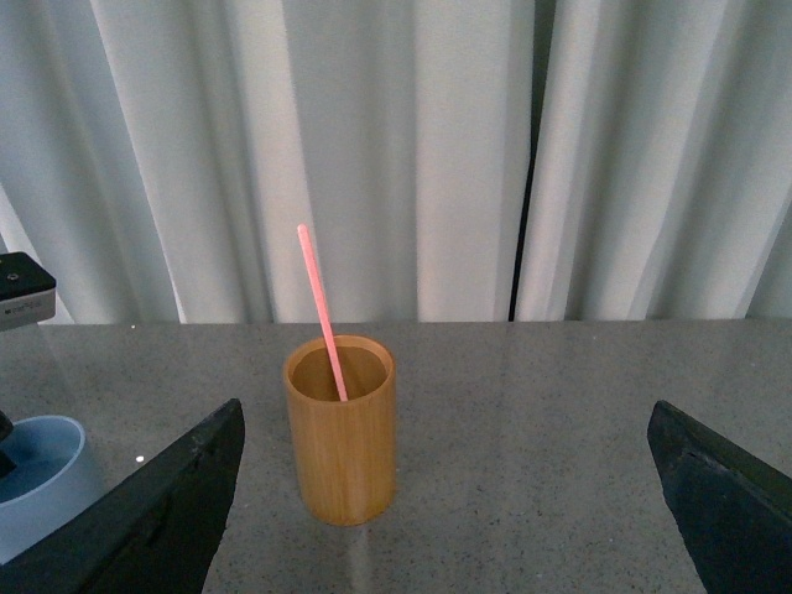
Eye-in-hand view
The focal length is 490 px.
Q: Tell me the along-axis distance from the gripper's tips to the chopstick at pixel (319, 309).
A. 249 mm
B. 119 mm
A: A.
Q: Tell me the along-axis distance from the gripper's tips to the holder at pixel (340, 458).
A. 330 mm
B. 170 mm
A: B.
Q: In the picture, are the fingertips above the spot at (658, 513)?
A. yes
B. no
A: A.
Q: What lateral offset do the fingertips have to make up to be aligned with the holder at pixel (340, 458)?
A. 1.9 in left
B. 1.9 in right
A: A.
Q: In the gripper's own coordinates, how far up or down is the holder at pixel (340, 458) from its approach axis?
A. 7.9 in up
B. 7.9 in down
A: B.
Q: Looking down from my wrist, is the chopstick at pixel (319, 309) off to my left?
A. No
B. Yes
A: B.
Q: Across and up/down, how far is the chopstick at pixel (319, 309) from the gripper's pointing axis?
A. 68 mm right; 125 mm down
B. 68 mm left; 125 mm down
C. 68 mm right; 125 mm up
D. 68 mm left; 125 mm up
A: B.
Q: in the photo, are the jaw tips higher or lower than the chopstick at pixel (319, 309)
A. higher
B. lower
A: B.
